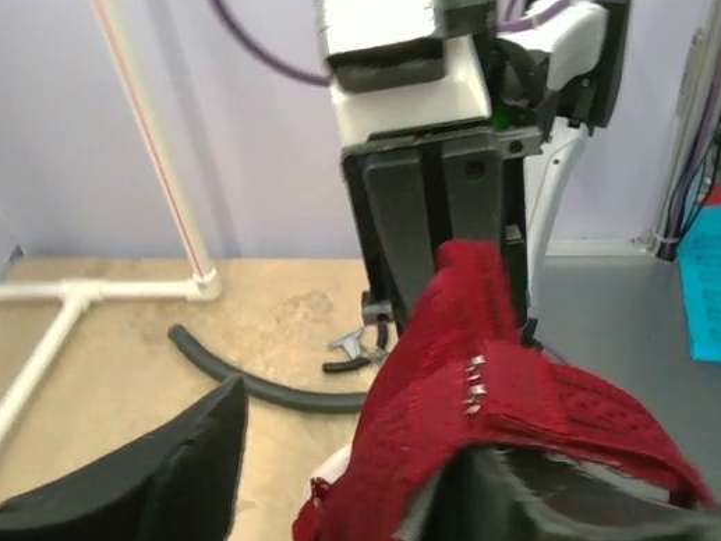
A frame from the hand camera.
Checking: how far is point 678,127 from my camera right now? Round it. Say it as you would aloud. seventy-four centimetres
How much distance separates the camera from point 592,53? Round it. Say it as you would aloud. fifty centimetres
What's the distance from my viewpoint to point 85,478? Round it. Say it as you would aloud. nine centimetres
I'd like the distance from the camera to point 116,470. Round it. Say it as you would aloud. nine centimetres
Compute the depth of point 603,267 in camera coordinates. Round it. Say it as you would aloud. eighty-four centimetres
